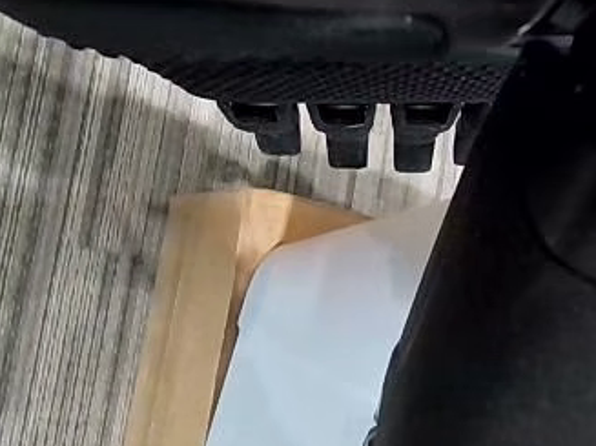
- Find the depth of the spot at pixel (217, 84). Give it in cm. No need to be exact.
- ~9 centimeters
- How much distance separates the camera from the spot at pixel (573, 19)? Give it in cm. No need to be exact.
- ~6 centimeters
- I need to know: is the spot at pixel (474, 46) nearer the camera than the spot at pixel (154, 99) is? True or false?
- true
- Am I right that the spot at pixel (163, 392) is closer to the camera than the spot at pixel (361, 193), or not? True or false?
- true
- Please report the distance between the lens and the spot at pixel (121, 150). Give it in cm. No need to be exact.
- ~52 centimeters
